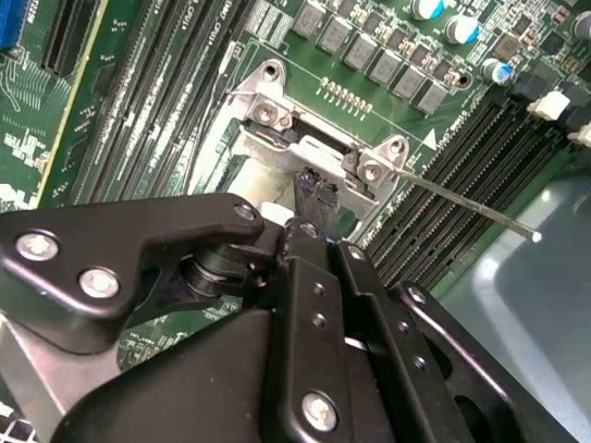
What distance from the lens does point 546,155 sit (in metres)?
0.169

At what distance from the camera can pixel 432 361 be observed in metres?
0.091

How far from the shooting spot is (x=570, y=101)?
0.153 meters

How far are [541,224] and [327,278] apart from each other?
12.4cm

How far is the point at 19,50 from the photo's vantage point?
14.8cm

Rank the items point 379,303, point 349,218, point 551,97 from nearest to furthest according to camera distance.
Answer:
point 379,303 → point 551,97 → point 349,218

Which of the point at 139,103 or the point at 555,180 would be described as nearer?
the point at 139,103

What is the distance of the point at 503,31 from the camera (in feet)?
0.494

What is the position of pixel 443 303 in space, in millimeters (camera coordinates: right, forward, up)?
(68, 202, -38)

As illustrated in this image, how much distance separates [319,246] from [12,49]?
130 mm

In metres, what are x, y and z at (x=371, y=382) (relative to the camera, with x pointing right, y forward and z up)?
(0.015, 0.086, -0.032)

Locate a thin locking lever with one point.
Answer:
(472, 209)

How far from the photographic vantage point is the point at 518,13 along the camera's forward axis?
14.8cm

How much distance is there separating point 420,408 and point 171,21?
0.138 meters

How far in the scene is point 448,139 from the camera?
6.63 inches

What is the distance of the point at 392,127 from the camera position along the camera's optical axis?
16.6cm

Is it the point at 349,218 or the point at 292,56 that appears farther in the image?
the point at 349,218

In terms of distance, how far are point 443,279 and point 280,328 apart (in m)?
0.138
